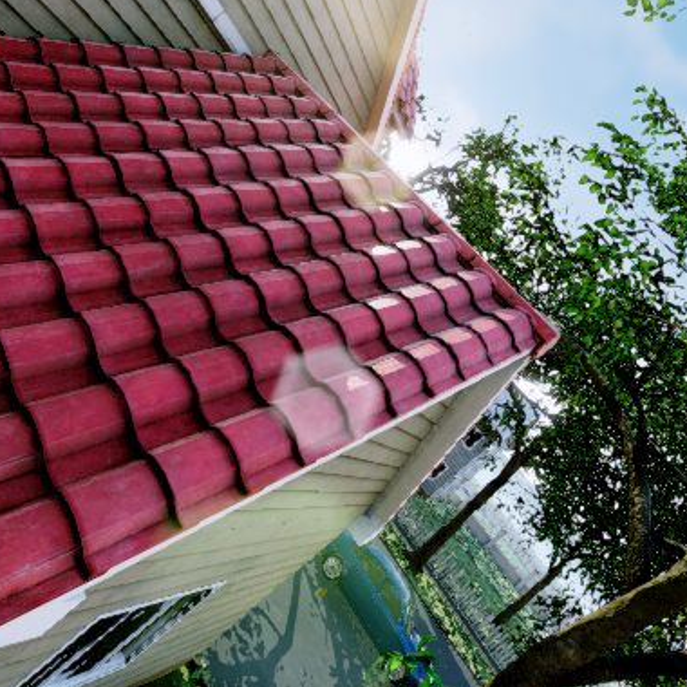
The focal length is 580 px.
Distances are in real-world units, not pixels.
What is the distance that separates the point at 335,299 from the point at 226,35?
4.26 m

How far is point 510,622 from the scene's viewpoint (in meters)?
33.7

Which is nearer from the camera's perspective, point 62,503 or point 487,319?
point 62,503

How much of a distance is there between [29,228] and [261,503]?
2.80 m

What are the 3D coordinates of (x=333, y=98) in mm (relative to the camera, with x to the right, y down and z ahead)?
(-157, -3988, 8913)

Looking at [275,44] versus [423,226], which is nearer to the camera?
[423,226]

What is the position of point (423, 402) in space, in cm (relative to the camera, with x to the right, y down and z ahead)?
(62, 42, 450)

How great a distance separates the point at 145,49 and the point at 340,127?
239 cm

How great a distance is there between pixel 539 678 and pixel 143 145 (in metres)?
6.89

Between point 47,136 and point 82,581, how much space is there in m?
3.57

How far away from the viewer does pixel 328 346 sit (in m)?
4.40

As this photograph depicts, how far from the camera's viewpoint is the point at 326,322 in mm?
4532

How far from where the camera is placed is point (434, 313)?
5.19 meters

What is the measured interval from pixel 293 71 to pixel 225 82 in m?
1.28

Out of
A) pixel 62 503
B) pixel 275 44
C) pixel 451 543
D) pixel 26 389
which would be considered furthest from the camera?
pixel 451 543

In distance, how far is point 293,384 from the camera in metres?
4.15

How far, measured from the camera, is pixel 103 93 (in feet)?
18.4

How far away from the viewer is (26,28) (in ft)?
18.4

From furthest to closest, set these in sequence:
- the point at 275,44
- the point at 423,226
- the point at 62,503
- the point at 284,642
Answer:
the point at 284,642 > the point at 275,44 > the point at 423,226 > the point at 62,503

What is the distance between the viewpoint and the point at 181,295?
13.7ft

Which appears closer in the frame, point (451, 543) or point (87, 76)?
point (87, 76)

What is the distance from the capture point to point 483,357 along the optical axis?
506 cm

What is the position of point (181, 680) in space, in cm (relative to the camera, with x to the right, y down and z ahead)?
(-230, 472, 905)
